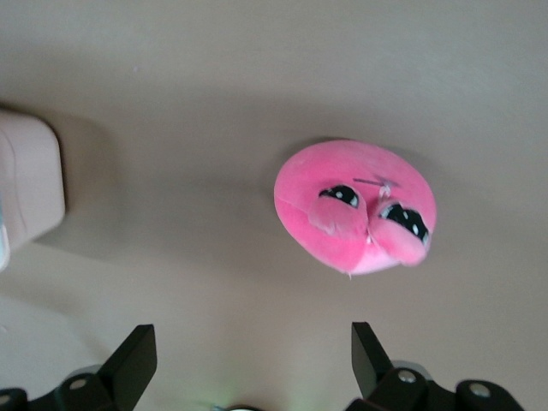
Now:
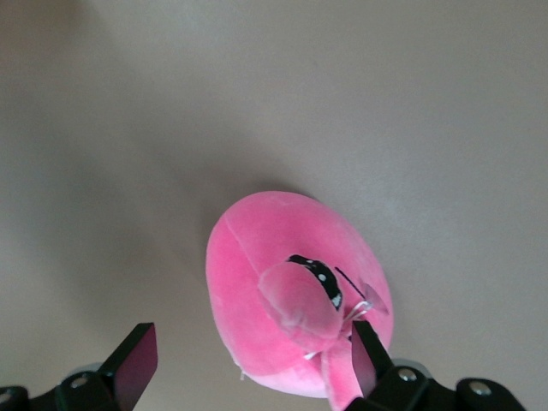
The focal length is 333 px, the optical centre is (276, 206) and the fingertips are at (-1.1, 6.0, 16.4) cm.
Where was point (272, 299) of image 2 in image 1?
[317, 224]
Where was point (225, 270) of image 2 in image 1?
[294, 223]
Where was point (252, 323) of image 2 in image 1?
[327, 243]
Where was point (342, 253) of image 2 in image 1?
[354, 167]
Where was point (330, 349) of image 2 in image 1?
[369, 230]
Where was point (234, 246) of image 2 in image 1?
[289, 207]
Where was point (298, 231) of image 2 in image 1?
[317, 174]
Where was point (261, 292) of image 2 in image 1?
[312, 224]
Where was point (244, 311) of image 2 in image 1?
[319, 239]
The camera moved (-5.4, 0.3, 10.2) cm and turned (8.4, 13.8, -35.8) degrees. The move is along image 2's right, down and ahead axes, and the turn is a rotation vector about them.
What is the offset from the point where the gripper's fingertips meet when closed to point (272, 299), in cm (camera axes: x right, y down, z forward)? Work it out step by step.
In image 1: (317, 224)
Lens distortion: small
Corrected for the turn = (317, 224) rotated by (-8.4, -13.8, 35.8) degrees = (207, 267)
Shift in x = 207 − 272 = -65 px
Pixels from centre = 207 − 276 = -69 px
Depth = (focal length × move right − pixels from centre × move ahead) / shift = (333 × (-5.4) − (-69) × 10.2) / (-65) = (-1798.2 − (-703.8)) / (-65) = -1094.4 / (-65) = 16.8 cm
Right of the camera = (x − centre x) × depth / focal length = (272 − 276) × 16.8 / 333 = -0.2 cm
Down from the camera = (y − centre y) × depth / focal length = (299 − 206) × 16.8 / 333 = 4.7 cm
From the fingertips = (right, down, depth) − fingertips = (-0.2, 4.7, 16.8) − (-1.1, 6.0, 16.4) = (0.9, -1.3, 0.4) cm
Would the fingertips close on that exact spot? maybe
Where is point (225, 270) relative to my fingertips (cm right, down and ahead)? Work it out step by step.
In image 1: (294, 223)
Lens distortion: small
Corrected for the turn = (294, 223) rotated by (-8.4, -13.8, 35.8) degrees = (188, 253)
Shift in x = 188 − 225 = -37 px
Pixels from centre = 188 − 276 = -88 px
Depth = (focal length × move right − pixels from centre × move ahead) / shift = (333 × (-5.4) − (-88) × 10.2) / (-37) = (-1798.2 − (-897.6)) / (-37) = -900.6 / (-37) = 24.3 cm
Right of the camera = (x − centre x) × depth / focal length = (225 − 276) × 24.3 / 333 = -3.7 cm
Down from the camera = (y − centre y) × depth / focal length = (270 − 206) × 24.3 / 333 = 4.7 cm
From the fingertips = (right, down, depth) − fingertips = (-3.7, 4.7, 24.3) − (-1.1, 6.0, 16.4) = (-2.6, -1.3, 7.9) cm
Would the fingertips close on that exact spot? no
